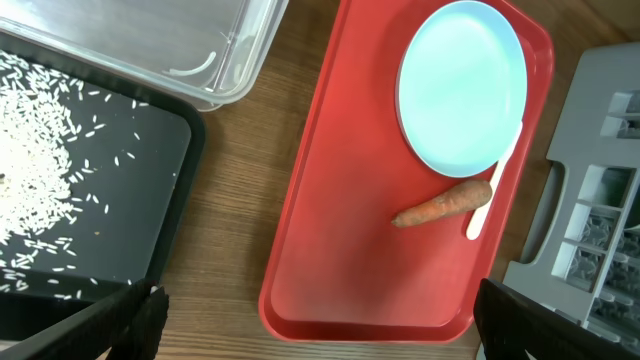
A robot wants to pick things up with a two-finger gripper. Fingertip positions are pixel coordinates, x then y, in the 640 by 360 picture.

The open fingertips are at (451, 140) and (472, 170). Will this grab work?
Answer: No

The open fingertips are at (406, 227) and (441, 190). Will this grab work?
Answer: No

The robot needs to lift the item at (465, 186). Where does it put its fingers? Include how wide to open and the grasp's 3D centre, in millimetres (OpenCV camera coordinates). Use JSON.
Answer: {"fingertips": [[433, 183], [438, 221]], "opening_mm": 48, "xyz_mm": [132, 25, 370]}

